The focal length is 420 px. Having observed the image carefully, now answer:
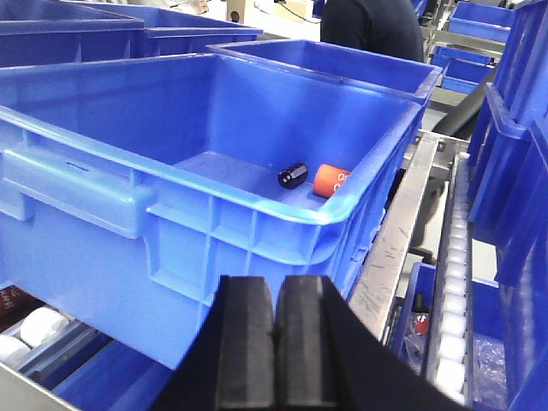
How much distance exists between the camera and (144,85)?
1.669ft

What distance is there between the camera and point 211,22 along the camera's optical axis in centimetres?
100.4

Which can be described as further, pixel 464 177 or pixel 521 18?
pixel 464 177

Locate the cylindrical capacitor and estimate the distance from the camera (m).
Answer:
(292, 175), 0.614 m

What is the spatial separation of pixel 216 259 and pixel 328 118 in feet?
1.379

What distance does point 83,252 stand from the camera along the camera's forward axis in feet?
0.943

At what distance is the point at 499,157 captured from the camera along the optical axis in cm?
55.9

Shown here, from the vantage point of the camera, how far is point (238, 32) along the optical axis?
95.7cm

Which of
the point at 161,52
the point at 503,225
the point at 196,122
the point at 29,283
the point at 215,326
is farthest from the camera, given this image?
the point at 161,52

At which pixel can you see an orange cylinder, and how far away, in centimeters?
(331, 181), 60.9 centimeters

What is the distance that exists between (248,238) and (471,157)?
789 millimetres

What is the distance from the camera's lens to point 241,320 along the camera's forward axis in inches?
3.67

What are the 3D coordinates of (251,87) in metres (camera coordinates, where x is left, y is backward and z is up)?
(0.031, -0.638, 0.156)

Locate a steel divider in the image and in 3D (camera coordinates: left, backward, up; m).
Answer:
[402, 231], at (-0.159, -0.529, -0.047)

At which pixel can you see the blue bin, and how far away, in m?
[214,193], 0.209 m

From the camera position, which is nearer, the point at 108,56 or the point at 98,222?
the point at 98,222

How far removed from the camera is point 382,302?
15.68 inches

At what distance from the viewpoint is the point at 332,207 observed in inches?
8.56

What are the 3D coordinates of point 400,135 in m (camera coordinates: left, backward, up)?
(-0.110, -0.371, 0.049)

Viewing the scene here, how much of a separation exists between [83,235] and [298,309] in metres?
0.221

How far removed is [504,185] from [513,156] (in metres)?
0.040
